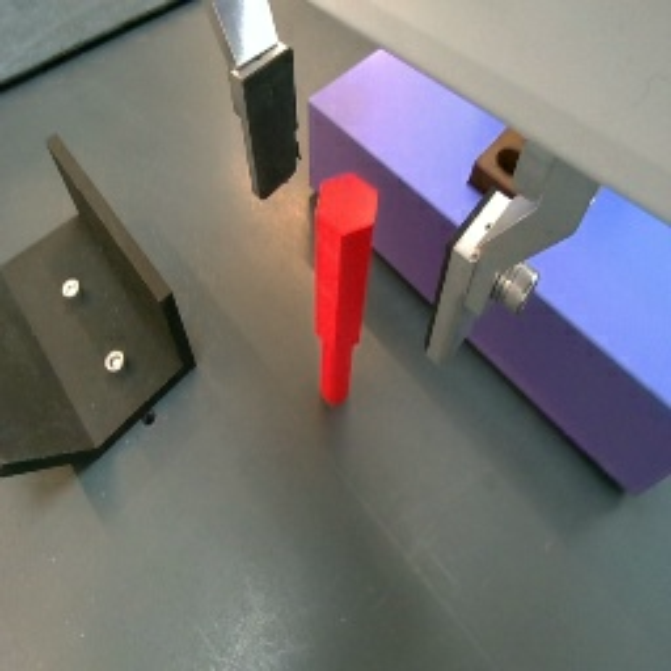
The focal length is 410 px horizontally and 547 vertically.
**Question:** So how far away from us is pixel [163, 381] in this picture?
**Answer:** Close to 212 millimetres.

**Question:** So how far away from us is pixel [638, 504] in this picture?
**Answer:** Close to 198 millimetres.

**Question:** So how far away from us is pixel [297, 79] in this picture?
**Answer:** Close to 343 millimetres.

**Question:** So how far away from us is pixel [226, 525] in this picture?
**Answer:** Close to 188 millimetres.

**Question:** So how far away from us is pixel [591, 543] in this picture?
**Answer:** Close to 190 millimetres.

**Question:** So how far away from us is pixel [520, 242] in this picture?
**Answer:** Close to 97 millimetres.

